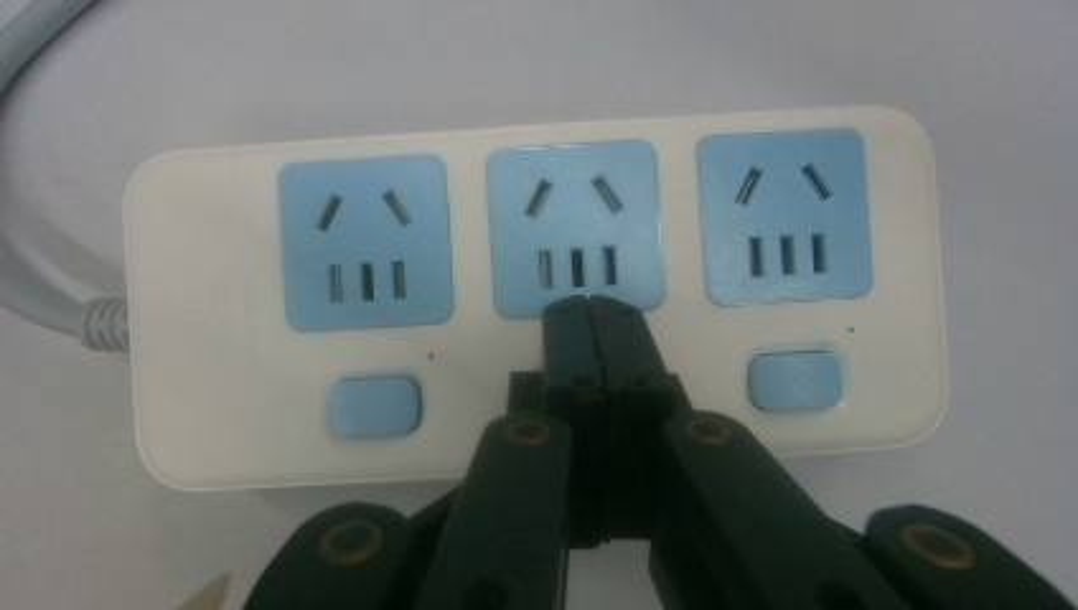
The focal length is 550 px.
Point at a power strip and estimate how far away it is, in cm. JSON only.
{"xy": [349, 265], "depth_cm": 11.0}
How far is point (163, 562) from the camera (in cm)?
14.0
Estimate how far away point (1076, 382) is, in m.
0.14
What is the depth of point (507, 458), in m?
0.07
